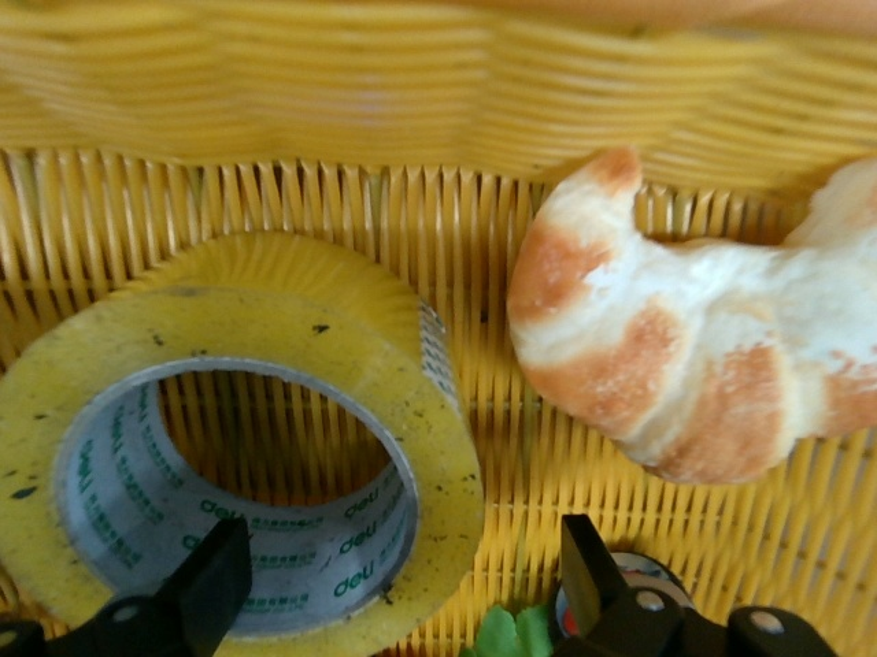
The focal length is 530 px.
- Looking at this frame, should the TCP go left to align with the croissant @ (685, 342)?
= no
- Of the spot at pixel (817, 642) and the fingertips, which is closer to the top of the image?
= the fingertips
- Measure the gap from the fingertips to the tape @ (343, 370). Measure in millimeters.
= 77
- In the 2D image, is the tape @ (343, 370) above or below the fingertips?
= above
